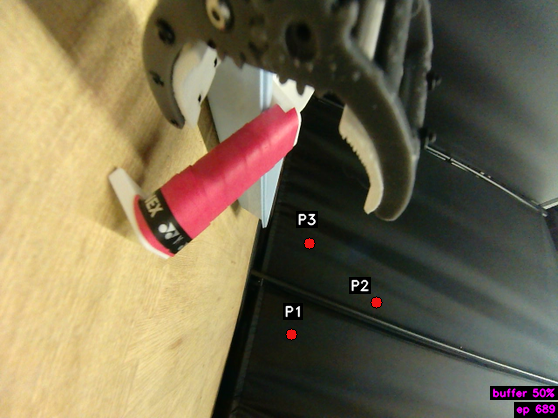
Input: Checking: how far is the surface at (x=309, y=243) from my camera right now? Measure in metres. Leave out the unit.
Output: 0.786
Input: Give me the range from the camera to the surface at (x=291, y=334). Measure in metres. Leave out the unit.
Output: 0.756
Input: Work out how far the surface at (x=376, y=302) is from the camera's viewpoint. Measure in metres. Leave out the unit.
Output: 0.772
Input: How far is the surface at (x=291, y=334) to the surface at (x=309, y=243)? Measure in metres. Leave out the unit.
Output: 0.269
